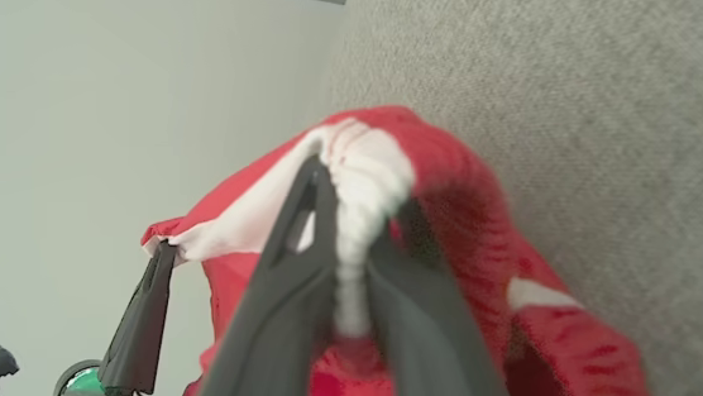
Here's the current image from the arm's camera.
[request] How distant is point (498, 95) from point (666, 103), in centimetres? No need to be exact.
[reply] 4 centimetres
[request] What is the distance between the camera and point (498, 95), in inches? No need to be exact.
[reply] 5 inches
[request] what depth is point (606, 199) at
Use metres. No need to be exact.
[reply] 0.10 metres
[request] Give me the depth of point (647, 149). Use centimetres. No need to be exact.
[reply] 9 centimetres
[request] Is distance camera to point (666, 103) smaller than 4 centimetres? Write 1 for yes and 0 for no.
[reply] 0
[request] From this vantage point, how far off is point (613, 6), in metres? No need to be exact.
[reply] 0.10 metres
